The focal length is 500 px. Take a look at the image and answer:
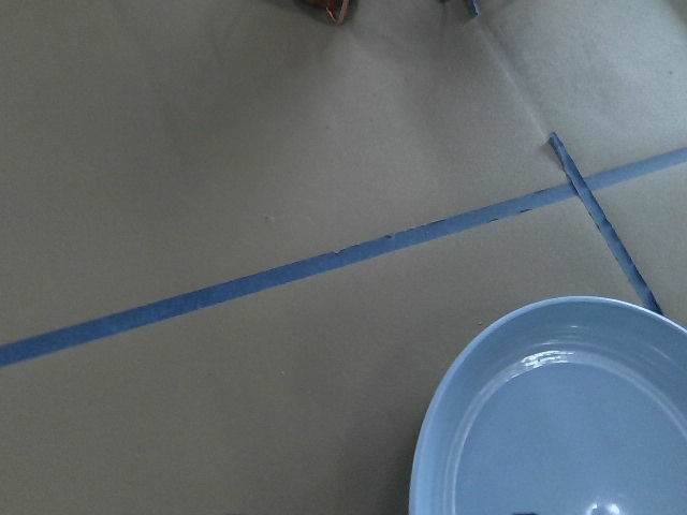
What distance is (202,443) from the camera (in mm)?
218

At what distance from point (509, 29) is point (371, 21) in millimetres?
103

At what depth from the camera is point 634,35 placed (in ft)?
1.258

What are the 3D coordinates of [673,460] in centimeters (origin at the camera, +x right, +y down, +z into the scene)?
(16.3, 9.9, 24.5)

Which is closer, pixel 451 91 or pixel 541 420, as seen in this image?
pixel 541 420

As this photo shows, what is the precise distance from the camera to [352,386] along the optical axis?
24.0 cm

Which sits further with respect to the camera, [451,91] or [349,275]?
[451,91]

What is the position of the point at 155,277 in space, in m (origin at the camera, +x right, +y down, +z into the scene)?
(-0.092, 0.008, 0.242)

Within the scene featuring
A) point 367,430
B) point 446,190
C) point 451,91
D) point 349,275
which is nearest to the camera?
point 367,430

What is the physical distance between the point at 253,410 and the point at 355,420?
0.048 meters

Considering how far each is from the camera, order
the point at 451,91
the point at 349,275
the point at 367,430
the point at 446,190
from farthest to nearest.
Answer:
the point at 451,91
the point at 446,190
the point at 349,275
the point at 367,430

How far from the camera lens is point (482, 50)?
1.132 ft

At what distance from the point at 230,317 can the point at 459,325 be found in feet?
0.388

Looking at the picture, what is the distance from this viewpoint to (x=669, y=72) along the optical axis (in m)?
0.374

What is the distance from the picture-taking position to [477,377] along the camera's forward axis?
236 mm

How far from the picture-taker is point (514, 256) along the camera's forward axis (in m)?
0.286

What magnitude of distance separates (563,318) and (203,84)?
234 mm

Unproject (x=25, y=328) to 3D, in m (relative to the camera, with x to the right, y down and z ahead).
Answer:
(-0.142, 0.031, 0.222)

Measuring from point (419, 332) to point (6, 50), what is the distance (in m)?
0.274

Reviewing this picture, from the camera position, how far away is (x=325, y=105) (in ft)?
0.989

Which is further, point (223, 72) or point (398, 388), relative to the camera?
point (223, 72)

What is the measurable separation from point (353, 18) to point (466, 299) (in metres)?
0.203

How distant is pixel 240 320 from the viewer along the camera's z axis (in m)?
0.242
